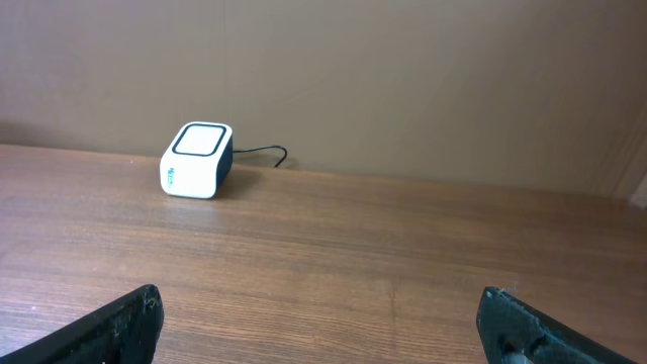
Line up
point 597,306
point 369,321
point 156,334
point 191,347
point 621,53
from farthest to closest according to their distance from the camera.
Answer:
point 621,53
point 597,306
point 369,321
point 191,347
point 156,334

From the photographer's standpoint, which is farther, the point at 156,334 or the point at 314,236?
the point at 314,236

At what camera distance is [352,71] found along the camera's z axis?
55.9 cm

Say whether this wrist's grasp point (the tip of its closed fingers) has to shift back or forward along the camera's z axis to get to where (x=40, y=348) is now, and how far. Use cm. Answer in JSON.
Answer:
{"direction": "back", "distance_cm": 3.5}

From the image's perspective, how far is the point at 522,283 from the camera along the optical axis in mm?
379

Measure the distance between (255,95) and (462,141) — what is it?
15.11 inches

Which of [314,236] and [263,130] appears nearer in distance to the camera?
[314,236]

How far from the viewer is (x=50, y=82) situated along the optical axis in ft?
2.030

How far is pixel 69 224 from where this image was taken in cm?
42.9

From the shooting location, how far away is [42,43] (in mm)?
589

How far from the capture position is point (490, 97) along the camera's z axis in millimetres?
555

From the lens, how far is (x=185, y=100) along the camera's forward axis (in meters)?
0.610

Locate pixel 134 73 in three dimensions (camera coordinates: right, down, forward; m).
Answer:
(-0.339, -0.197, 0.596)

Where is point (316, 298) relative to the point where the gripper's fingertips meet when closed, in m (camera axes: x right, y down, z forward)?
(-0.003, 0.087, 0.245)

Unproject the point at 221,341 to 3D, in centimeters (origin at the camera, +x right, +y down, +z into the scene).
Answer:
(-8.7, 14.1, 28.8)

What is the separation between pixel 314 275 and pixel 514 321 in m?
0.307

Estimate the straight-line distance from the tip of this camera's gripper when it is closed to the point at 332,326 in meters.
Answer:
0.238

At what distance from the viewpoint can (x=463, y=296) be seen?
35.5cm

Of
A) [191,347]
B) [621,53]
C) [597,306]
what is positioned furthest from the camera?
[621,53]

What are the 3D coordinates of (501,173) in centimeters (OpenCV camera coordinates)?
(34.0, -1.4, 61.1)

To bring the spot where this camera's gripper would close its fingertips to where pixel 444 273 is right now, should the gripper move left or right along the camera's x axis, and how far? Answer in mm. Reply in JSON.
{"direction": "right", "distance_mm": 147}

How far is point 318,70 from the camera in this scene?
0.563 metres

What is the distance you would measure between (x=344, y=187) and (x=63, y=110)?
57.3cm

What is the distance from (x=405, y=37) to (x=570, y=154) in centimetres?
36.4

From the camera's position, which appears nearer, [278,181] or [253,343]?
[253,343]

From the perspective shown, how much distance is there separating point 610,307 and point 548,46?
0.388 m

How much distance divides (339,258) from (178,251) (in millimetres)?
194
